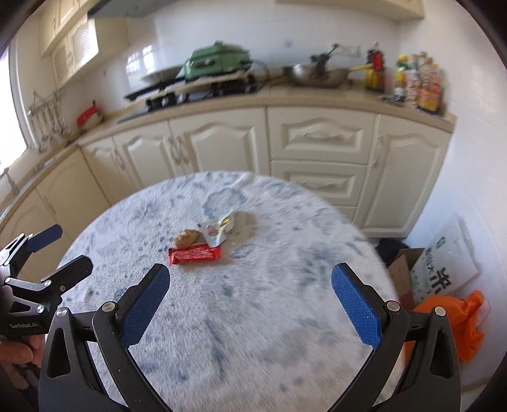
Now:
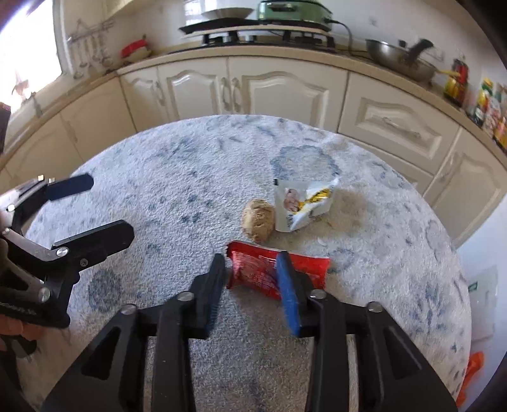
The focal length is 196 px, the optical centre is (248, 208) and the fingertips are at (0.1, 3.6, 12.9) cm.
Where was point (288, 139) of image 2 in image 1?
[213, 187]
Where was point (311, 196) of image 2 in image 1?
[221, 222]
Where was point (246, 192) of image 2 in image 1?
[190, 228]
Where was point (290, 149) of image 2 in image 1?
[214, 194]
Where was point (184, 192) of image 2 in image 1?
[157, 236]
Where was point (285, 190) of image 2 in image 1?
[206, 227]
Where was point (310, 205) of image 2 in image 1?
[222, 228]
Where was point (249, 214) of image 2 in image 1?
[182, 234]
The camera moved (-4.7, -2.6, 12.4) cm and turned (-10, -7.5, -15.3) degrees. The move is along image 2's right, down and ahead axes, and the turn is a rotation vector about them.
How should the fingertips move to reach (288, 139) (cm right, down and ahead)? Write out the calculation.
Match in image 1: (213, 187)
Lens distortion: too large to triangulate
Estimated depth ≈ 22.2 cm
Right of the camera ≈ 4.8 cm
Down from the camera ≈ -8.3 cm
Offset = (right, down, depth) - fingertips = (4.8, -8.3, 22.2) - (0.1, 3.6, 12.9) = (4.7, -11.9, 9.3) cm
If I closed now, would that point be between the fingertips? no
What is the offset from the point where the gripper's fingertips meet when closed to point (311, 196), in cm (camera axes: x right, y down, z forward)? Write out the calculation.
Match in image 1: (221, 222)
Lens distortion: too large to triangulate
Estimated depth ≈ 15.2 cm
Right of the camera ≈ 5.1 cm
Down from the camera ≈ -0.9 cm
Offset = (right, down, depth) - fingertips = (5.1, -0.9, 15.2) - (0.1, 3.6, 12.9) = (5.0, -4.5, 2.3) cm
If I closed now, would that point be between the fingertips? no
